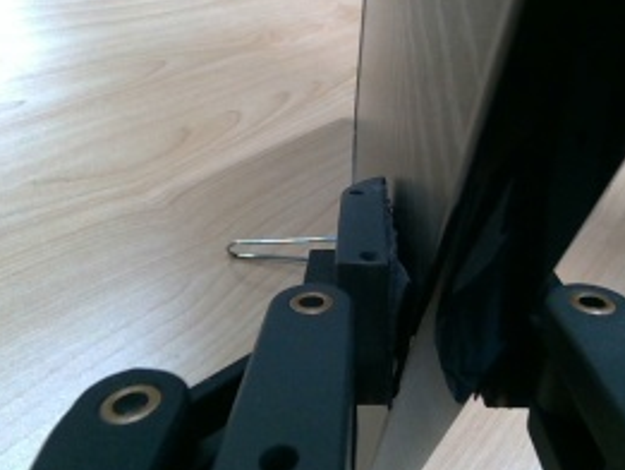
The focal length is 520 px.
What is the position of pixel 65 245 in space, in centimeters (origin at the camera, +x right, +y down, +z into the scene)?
(-12.7, 0.5, 28.4)

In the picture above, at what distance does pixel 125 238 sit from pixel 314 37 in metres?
0.26

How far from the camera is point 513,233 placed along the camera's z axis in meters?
0.06

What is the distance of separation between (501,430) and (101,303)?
0.23 meters

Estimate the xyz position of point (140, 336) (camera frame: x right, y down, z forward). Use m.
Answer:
(-0.084, 0.050, 0.269)

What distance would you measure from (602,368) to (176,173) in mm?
300

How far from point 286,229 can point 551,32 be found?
0.948ft

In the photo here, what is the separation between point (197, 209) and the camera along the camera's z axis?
32.0cm

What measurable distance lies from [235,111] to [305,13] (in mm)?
160

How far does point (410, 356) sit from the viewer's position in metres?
0.08

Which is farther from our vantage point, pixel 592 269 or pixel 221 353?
pixel 592 269

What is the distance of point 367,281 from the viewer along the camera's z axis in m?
0.08

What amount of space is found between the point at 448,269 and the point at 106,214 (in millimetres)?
266

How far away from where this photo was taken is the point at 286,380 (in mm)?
63

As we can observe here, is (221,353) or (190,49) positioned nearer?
(221,353)

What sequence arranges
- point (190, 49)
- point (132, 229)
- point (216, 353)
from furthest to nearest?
point (190, 49)
point (132, 229)
point (216, 353)

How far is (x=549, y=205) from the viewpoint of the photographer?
58mm

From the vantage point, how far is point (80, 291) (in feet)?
0.90

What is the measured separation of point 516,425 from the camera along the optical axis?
0.30 m

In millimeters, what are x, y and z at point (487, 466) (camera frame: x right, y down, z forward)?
(97, 129, 285)

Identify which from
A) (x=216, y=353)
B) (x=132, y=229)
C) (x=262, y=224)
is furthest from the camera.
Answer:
(x=262, y=224)

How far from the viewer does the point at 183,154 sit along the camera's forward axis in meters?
0.34
